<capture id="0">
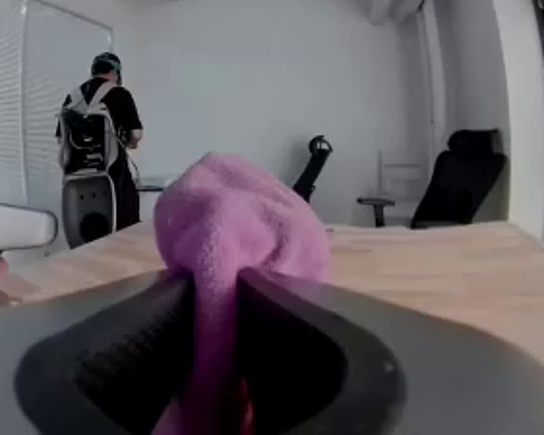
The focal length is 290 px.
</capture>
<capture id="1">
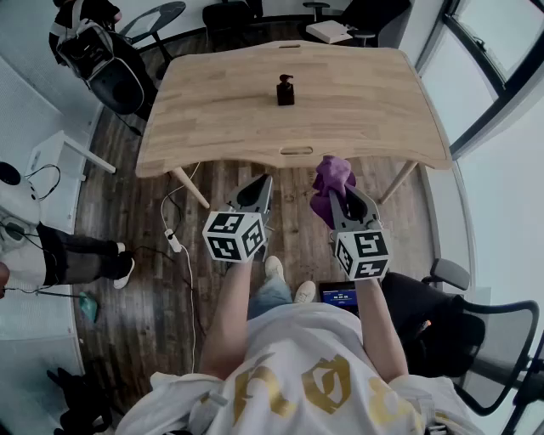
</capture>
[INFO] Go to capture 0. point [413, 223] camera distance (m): 1.87
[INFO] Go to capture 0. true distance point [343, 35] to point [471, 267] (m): 2.31
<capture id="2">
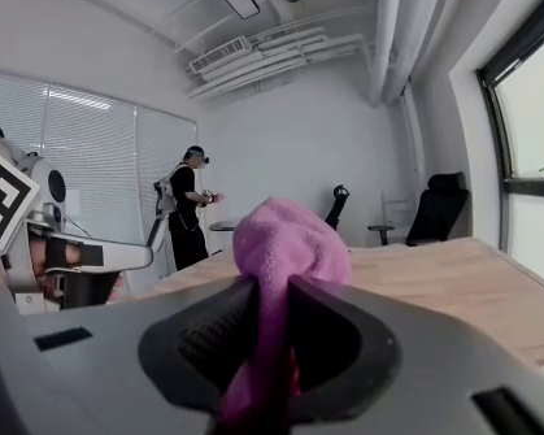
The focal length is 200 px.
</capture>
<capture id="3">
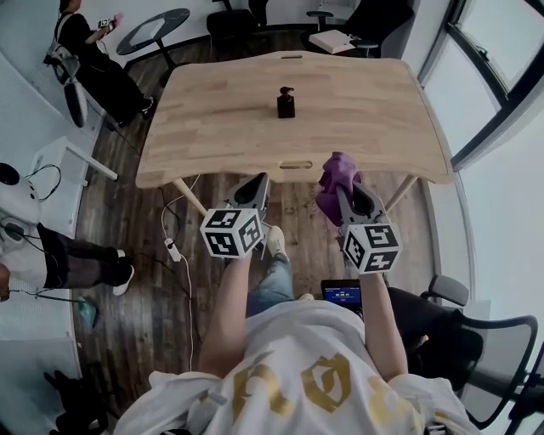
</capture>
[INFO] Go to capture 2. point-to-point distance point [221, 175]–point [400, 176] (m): 2.64
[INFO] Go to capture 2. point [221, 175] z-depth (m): 3.15
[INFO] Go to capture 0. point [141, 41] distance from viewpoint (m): 2.64
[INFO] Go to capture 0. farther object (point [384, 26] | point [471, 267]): point [384, 26]
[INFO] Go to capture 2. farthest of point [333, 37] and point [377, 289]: point [333, 37]
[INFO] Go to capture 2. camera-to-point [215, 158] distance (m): 3.16
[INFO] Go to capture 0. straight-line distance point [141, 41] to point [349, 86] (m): 2.30
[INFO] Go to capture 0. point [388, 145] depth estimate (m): 2.45
